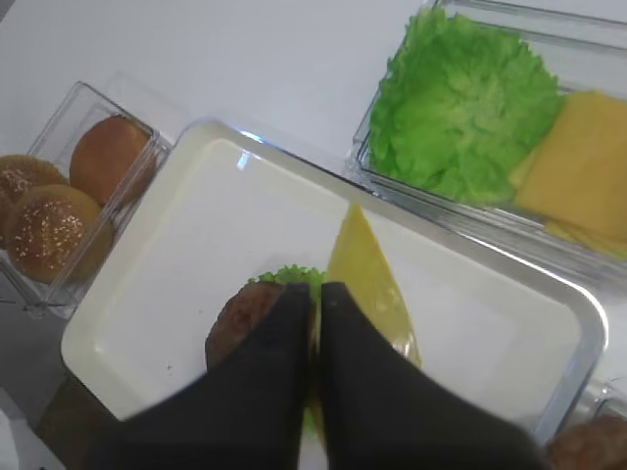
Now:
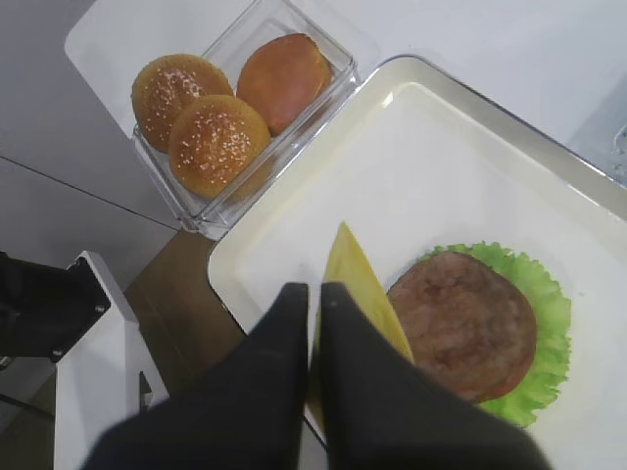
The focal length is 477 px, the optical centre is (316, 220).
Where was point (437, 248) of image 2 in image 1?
[251, 280]
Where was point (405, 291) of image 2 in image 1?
[222, 327]
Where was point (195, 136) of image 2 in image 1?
[26, 229]
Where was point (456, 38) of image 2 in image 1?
[248, 94]
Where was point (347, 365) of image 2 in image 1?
on the gripper
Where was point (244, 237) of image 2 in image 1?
[94, 311]
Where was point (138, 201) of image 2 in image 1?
hidden
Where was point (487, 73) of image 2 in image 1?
[276, 120]
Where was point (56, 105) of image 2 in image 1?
out of view
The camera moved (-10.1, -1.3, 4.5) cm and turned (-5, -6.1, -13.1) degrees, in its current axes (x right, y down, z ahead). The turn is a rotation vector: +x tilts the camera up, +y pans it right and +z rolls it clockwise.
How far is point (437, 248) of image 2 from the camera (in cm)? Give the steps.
Same point in image 1: (251, 280)
Lens distortion: small
With the camera's turn undone = (251, 280) rotated by (5, 6.1, 13.1) degrees = (295, 228)
Disparity in x = 295 - 437 = -142 px
Pixels from centre = 295 - 316 = -21 px
Depth = (focal length * move right - pixels from centre * move ahead) / disparity = (477 * (-10.1) - (-21) * 4.5) / (-142) = (-4817.7 - (-94.5)) / (-142) = -4723.2 / (-142) = 33.3 cm
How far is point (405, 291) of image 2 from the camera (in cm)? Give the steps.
Same point in image 1: (222, 327)
Lens distortion: small
With the camera's turn undone = (222, 327) rotated by (5, 6.1, 13.1) degrees = (258, 265)
Disparity in x = 258 - 405 = -147 px
Pixels from centre = 258 - 316 = -58 px
Depth = (focal length * move right - pixels from centre * move ahead) / disparity = (477 * (-10.1) - (-58) * 4.5) / (-147) = (-4817.7 - (-261)) / (-147) = -4556.7 / (-147) = 31.0 cm
